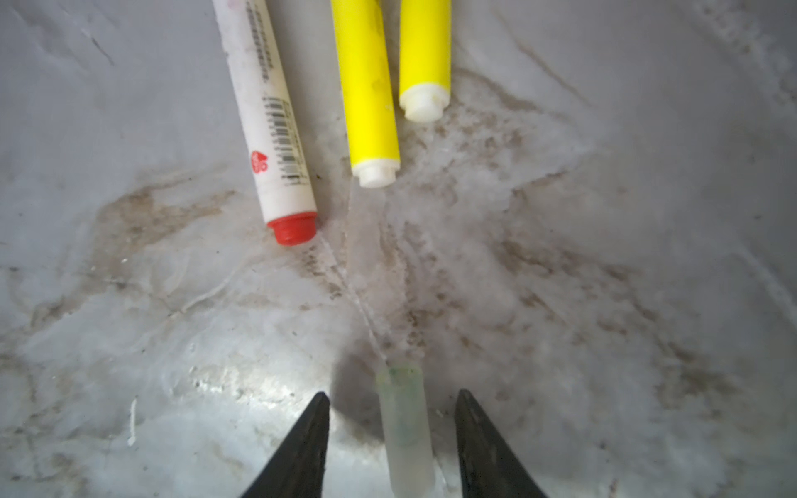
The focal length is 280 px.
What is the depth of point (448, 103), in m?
0.09
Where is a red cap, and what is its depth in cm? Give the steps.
Location: (294, 229)
Endpoints: (275, 234), (315, 224)
Apparent size = sqrt((315 - 275)**2 + (234 - 224)**2) = 41 px
Real size ~ 1.2 cm
Depth = focal length * real size / apparent size = 280 * 1.2 / 41 = 8.2 cm
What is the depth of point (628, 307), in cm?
9.1
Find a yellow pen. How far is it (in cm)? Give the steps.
Location: (369, 106)
Endpoints: (342, 95), (390, 89)
Apparent size = sqrt((390 - 342)**2 + (95 - 89)**2) = 48 px
Real size ~ 1.4 cm
Depth = focal length * real size / apparent size = 280 * 1.4 / 48 = 8.2 cm
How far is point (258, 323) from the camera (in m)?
0.10
